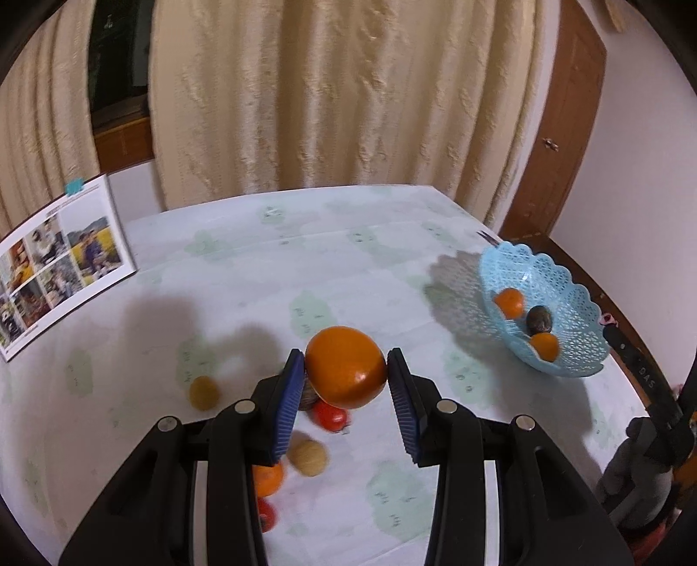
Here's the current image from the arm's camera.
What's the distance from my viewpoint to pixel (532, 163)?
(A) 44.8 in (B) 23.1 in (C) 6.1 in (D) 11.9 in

A

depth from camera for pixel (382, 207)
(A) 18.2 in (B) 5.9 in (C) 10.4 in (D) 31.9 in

A

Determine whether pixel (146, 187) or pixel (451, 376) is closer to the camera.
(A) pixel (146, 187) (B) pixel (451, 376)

B

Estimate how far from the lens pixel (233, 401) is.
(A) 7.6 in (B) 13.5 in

A

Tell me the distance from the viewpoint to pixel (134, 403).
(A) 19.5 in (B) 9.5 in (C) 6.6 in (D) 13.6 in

C

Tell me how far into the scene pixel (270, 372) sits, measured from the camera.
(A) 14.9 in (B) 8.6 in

B

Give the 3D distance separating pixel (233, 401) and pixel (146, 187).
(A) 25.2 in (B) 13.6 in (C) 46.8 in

A

